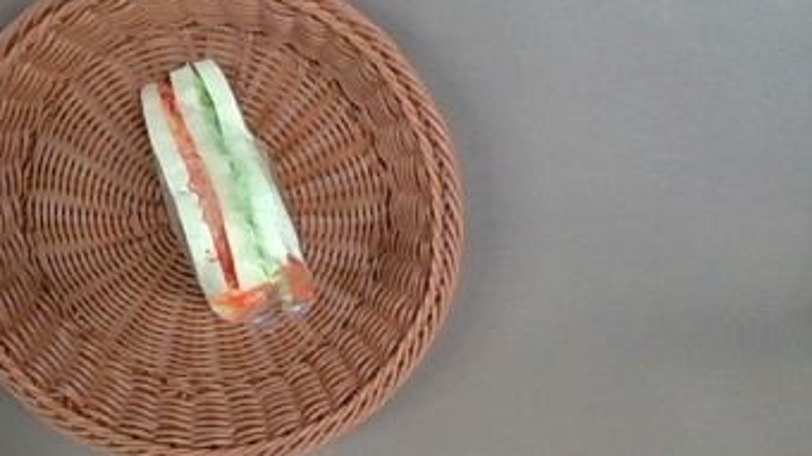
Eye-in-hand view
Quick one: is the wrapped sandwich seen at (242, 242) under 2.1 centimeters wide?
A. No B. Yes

A

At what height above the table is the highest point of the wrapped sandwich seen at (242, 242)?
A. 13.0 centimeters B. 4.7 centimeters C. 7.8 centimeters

A

